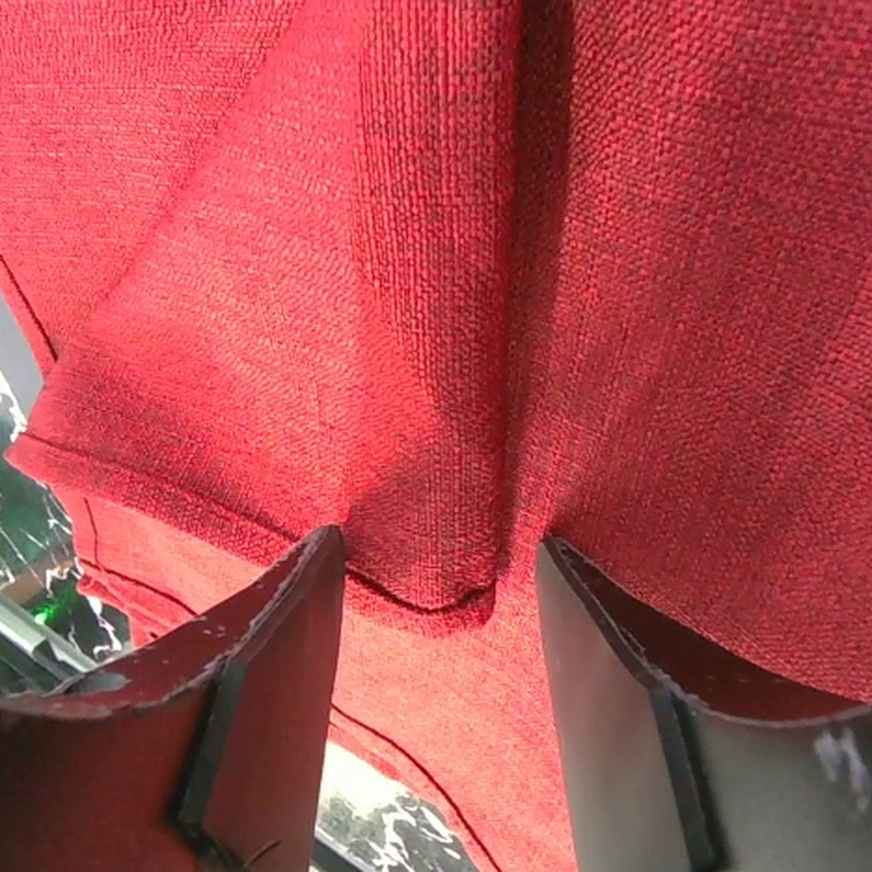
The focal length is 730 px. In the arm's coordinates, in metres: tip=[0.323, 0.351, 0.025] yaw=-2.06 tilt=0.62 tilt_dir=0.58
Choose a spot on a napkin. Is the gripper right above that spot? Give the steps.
Napkin: pixel (677, 280)
Spot straight below the gripper: (432, 550)
Gap right in the image ~ 0.038 m
Gap up in the image ~ 0.063 m
Image right, in the arm's axes = (cos(yaw), sin(yaw)) = (cos(-2.06), sin(-2.06)) = (-0.470, -0.883)
Image up, in the arm's axes = (-sin(yaw), cos(yaw)) = (0.883, -0.470)
Move = gap right * image right + gap up * image up = 0.038 * (-0.470, -0.883) + 0.063 * (0.883, -0.470) = (0.038, -0.063) m
Goal = tip + move = (0.323, 0.351) + (0.038, -0.063) = (0.361, 0.288) m
Length of the move = sqrt(0.038**2 + (-0.063)**2) = 0.074 m
Lined up (within 0.02 m)? 0.074 >= 0.02, so no
